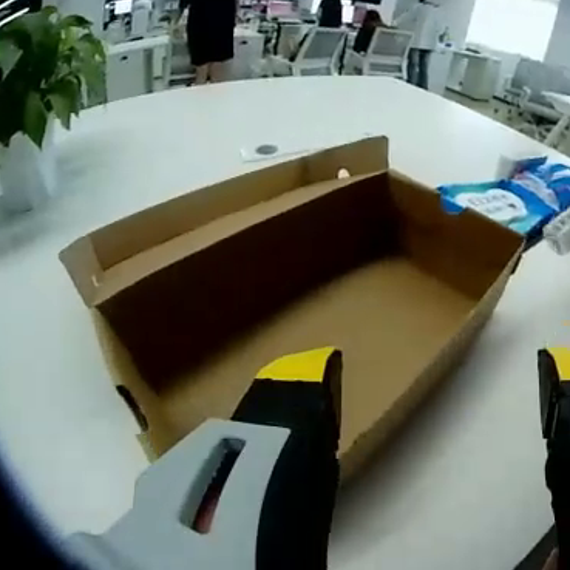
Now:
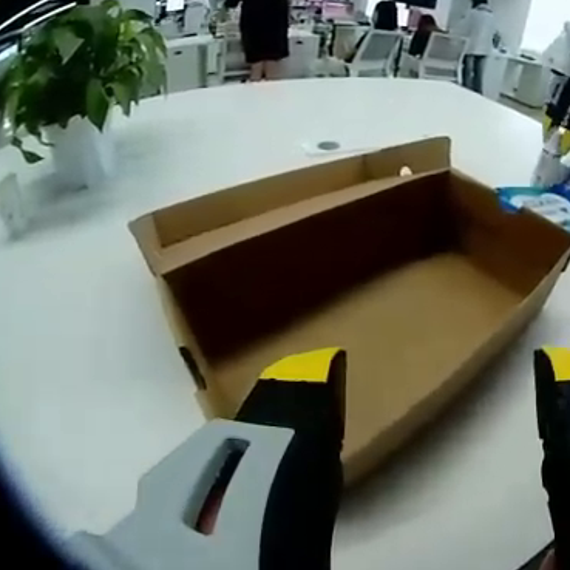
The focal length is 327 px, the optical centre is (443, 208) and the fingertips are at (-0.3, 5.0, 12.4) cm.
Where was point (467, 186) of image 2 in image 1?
[406, 187]
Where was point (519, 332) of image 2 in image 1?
[471, 338]
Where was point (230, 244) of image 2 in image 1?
[167, 264]
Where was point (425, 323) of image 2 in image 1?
[372, 334]
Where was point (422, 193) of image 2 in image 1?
[361, 197]
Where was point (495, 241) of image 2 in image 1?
[439, 244]
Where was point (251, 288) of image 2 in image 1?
[187, 311]
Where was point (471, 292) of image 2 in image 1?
[421, 298]
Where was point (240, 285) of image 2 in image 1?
[176, 309]
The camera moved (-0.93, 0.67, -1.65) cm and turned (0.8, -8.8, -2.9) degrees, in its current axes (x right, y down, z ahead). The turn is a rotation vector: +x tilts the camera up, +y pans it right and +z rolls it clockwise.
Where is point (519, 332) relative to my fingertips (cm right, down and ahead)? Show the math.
Match in image 1: (471, 338)
Lens distortion: small
Without the rotation = (471, 338) rotated by (-0.8, 8.8, 2.9) degrees = (516, 349)
Shift in y = 349 - 332 = 17 px
Pixels from centre = 349 - 208 = 141 px
Depth = (focal length * move down - pixels from centre * move ahead) / shift = (327 * 0.67 - 141 * (-1.65)) / 17 = (219.09 - (-232.65)) / 17 = 451.74 / 17 = 26.6 cm
Right of the camera: about 6.7 cm
Down from the camera: about 10.9 cm
Offset = (right, down, depth) - fingertips = (6.7, 10.9, 26.6) - (-0.3, 5.0, 12.4) = (7.0, 5.9, 14.2) cm
Between the fingers? no
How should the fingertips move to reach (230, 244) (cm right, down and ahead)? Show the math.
Match in image 1: (167, 264)
Lens distortion: too large to triangulate
Depth: about 18.9 cm
Right of the camera: about -14.6 cm
Down from the camera: about 2.5 cm
Offset = (right, down, depth) - fingertips = (-14.6, 2.5, 18.9) - (-0.3, 5.0, 12.4) = (-14.3, -2.5, 6.5) cm
Between the fingers? no
